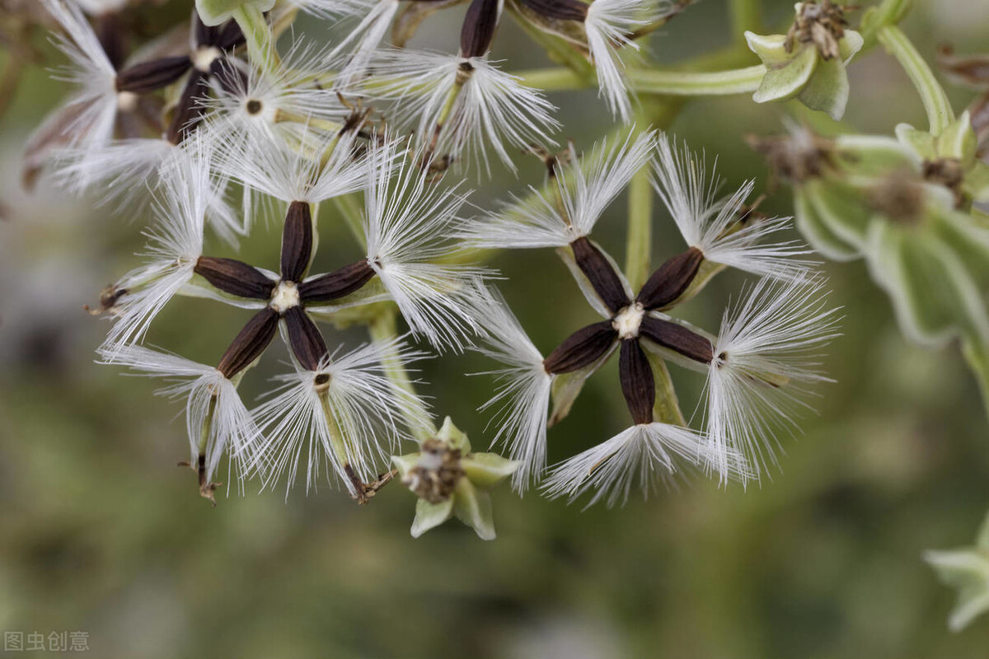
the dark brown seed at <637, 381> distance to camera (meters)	0.075
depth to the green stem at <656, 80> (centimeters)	7.8
